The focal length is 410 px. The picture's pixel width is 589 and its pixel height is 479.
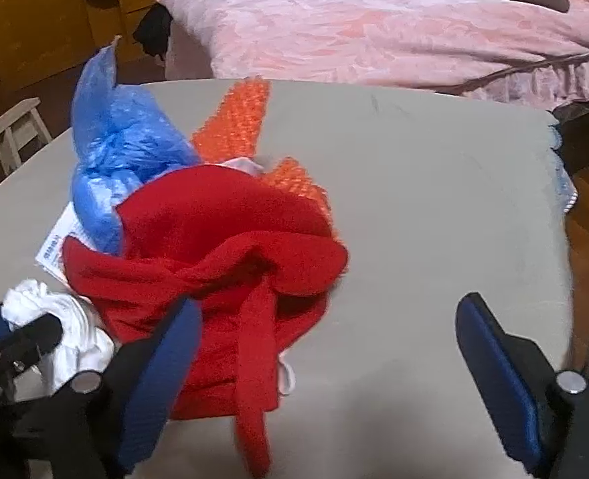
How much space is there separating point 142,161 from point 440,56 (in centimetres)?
65.2

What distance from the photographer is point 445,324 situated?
203 mm

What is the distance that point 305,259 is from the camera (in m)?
0.191

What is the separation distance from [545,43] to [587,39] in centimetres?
18.9

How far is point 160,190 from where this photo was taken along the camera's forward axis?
17.0 cm

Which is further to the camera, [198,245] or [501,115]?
[501,115]

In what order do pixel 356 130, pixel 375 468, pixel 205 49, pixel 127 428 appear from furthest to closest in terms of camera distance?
pixel 205 49 → pixel 356 130 → pixel 375 468 → pixel 127 428

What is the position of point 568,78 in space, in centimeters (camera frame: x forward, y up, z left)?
(81.2, 39.7, -69.4)

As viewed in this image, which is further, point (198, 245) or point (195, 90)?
point (195, 90)

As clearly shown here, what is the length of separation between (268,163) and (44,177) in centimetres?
26.7

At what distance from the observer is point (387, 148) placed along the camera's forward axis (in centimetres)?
34.0

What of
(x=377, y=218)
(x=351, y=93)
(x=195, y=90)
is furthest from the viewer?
(x=195, y=90)

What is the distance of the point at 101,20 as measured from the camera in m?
2.620

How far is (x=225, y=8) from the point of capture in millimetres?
709

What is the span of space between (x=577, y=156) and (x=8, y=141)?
216.4 centimetres

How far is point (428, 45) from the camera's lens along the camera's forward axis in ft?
2.140

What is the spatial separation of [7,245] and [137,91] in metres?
0.229

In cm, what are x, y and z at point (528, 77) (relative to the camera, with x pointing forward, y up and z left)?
(75.5, 35.4, -52.1)

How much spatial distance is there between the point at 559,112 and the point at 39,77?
3.698m

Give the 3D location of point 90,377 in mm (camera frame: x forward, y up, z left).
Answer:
(75, -30, 43)

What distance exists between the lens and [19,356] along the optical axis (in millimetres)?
141

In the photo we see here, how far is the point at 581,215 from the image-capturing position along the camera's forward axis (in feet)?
2.985

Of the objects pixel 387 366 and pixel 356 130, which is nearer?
pixel 387 366
